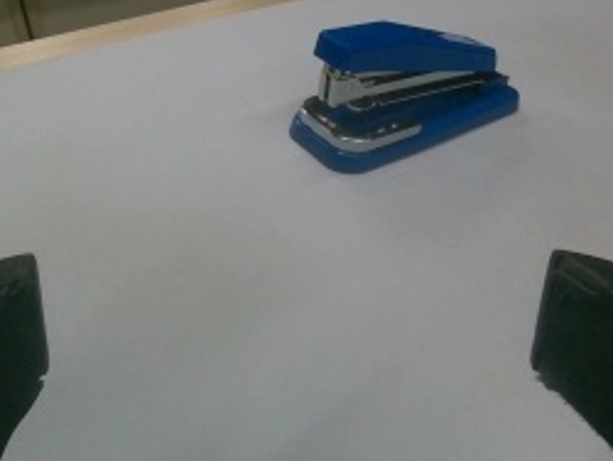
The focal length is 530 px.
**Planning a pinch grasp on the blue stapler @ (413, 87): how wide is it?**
~2.7 in

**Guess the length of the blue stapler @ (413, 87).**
~4.3 in

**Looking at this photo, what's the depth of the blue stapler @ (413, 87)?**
~11.1 in

